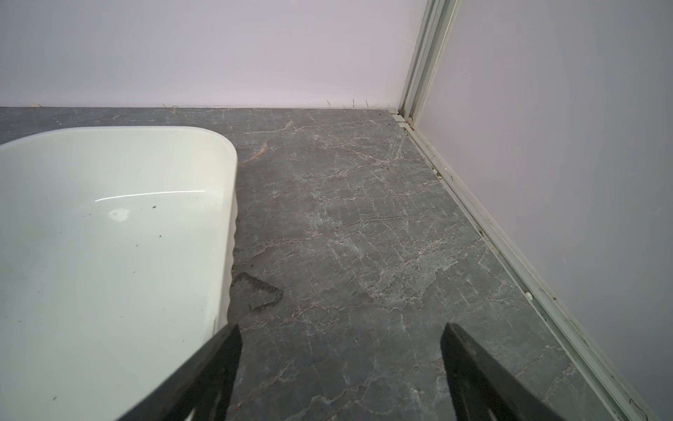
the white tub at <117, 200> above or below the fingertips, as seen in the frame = Above.
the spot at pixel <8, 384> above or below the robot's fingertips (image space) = Below.
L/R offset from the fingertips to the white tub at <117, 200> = 20.1cm to the left.
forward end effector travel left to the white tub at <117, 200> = 13.3cm.
